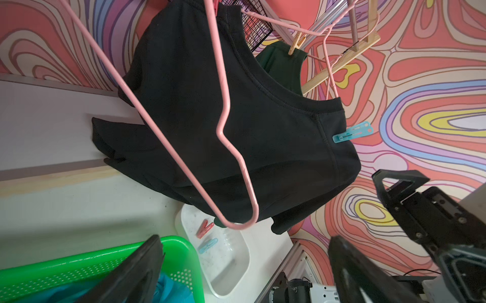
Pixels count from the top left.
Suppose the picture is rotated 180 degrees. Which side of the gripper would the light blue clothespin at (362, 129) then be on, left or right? left
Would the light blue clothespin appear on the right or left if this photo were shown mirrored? left
